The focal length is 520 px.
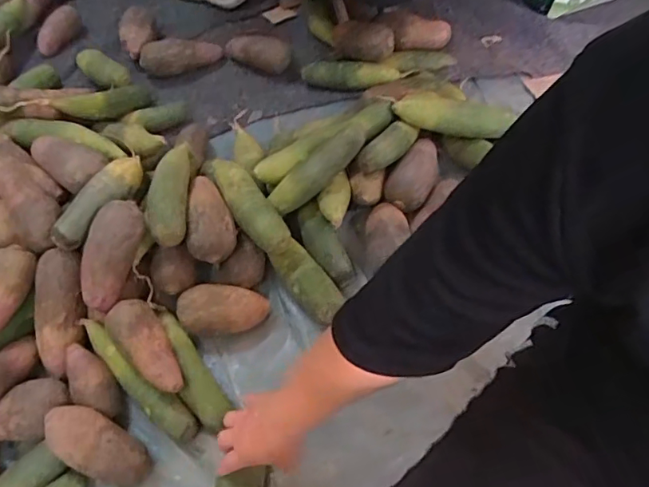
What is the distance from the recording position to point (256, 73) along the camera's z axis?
115.2cm

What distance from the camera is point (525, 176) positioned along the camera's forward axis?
25.5 cm

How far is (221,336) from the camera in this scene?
758 millimetres

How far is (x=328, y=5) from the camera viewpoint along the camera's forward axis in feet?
3.737

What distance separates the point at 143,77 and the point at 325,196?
53.5 cm

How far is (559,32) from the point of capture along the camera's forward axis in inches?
49.12

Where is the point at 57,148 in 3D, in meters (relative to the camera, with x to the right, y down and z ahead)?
(-0.421, -0.149, 0.787)

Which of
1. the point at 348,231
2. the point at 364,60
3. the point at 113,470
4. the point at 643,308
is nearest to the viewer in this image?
the point at 643,308

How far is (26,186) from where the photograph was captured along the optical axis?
76.3cm

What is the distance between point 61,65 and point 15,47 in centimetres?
16.0

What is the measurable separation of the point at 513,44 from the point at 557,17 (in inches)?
7.36

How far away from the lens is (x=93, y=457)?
0.613 m

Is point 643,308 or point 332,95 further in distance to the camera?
point 332,95

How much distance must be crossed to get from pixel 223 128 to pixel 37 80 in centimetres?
42.3

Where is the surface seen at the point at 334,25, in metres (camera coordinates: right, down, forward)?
(0.021, -0.498, 1.185)

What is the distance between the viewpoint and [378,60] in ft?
3.555

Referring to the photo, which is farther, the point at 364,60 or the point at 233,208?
the point at 364,60

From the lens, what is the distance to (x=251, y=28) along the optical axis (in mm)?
1208

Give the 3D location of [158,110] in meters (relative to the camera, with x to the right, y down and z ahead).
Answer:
(-0.327, -0.262, 0.999)

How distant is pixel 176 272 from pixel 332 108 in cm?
51.7

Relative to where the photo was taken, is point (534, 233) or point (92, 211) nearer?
point (534, 233)

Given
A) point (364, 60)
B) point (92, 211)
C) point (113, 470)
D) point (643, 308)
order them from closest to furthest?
point (643, 308), point (113, 470), point (92, 211), point (364, 60)

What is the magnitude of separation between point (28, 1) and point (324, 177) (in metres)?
0.942
